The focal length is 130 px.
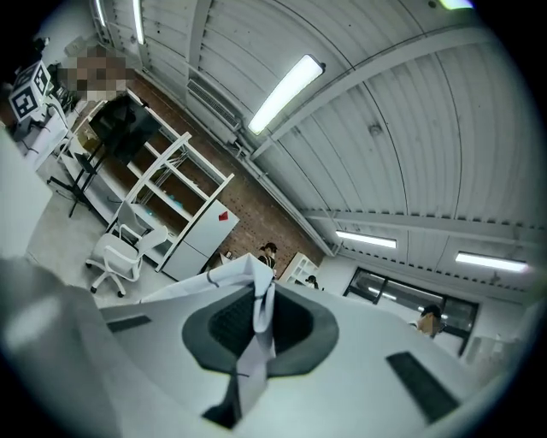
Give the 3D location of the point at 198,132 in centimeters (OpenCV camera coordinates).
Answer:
(-135.6, -175.8, 215.4)

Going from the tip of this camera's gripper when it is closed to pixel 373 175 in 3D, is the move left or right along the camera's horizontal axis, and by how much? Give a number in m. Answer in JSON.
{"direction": "right", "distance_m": 1.401}

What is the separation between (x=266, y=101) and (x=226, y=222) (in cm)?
171.2

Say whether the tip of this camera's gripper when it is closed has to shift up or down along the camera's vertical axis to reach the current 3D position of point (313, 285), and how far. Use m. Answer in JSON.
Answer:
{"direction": "down", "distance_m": 1.518}

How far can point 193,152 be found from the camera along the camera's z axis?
66.17 inches

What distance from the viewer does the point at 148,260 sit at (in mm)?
1576

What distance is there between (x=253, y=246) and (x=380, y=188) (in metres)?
2.616

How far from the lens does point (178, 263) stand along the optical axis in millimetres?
1732

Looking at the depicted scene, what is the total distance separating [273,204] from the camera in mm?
3053

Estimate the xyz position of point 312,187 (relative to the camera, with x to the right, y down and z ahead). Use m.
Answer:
(0.892, -0.597, 2.356)

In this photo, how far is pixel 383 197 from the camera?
56.99 inches

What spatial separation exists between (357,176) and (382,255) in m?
2.395

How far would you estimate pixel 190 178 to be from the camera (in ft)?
7.207

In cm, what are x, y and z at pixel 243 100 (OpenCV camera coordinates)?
(-34.0, -178.7, 152.9)

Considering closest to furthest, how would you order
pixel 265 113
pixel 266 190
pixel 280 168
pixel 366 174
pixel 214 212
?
pixel 265 113 < pixel 366 174 < pixel 214 212 < pixel 280 168 < pixel 266 190

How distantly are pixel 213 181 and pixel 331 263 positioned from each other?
406.7cm

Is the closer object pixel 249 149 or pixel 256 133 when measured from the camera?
pixel 256 133

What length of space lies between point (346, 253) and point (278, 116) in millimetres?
3860

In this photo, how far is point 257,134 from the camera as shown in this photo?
153.4cm

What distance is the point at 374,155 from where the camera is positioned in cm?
112.9

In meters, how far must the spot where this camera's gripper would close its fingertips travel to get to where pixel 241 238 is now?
2.741

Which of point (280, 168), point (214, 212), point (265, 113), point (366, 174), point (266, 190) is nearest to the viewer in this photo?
point (265, 113)

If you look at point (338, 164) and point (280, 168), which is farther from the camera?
point (280, 168)

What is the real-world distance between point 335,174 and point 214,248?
221.4 cm

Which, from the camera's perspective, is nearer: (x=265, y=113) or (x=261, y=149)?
(x=265, y=113)

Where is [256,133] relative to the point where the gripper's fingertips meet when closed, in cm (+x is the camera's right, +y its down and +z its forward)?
(-11.1, -118.1, 142.4)

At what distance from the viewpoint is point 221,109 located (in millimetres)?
1624
